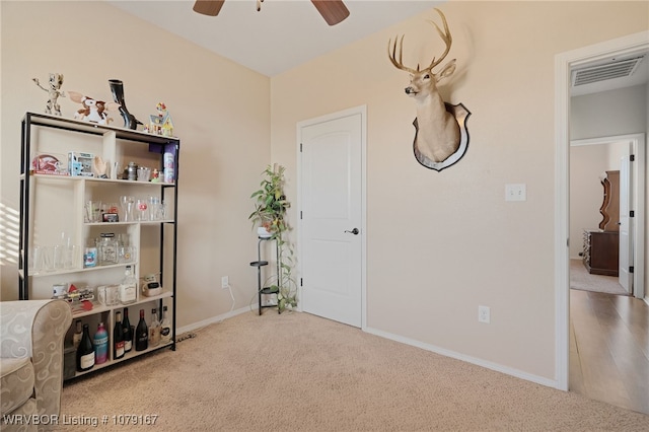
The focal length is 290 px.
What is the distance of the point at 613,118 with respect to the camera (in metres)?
3.65

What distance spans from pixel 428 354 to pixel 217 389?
1585mm

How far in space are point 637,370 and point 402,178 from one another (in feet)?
7.05

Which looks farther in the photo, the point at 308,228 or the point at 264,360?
the point at 308,228

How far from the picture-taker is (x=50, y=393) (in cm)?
135

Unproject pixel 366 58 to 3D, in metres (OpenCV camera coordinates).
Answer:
(0.40, -1.50, 2.78)

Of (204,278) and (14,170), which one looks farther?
(204,278)

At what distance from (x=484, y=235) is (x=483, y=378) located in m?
0.98

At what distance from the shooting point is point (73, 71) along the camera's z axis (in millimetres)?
2143

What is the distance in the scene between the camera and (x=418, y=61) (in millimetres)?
2455

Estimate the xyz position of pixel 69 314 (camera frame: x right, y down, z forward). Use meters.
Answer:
(-1.31, 0.51, 1.50)

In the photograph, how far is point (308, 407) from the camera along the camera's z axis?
170cm

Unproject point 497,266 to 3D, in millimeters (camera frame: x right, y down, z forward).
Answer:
(1250, 363, 2113)

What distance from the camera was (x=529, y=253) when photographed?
1.99m

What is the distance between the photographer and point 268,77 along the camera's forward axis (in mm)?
3568

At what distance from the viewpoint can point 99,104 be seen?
80.4 inches

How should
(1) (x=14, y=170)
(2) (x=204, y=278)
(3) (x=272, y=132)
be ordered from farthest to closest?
1. (3) (x=272, y=132)
2. (2) (x=204, y=278)
3. (1) (x=14, y=170)

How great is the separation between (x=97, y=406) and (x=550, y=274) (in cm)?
289

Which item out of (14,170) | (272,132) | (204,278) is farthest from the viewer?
(272,132)

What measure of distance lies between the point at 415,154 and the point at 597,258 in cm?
499

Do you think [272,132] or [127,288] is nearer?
[127,288]

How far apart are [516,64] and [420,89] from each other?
2.16 feet

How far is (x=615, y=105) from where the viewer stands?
3.63 metres
